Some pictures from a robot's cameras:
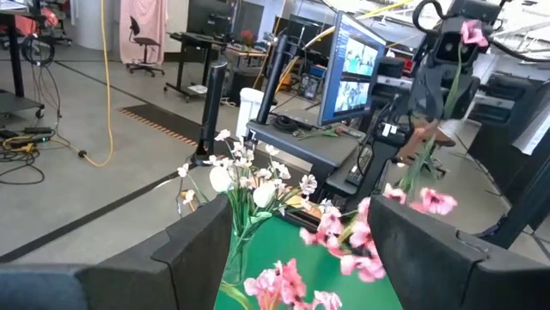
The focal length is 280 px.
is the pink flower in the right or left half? Right.
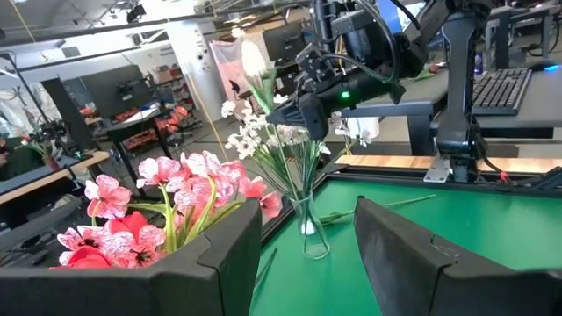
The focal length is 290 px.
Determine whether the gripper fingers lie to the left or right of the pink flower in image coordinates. Right.
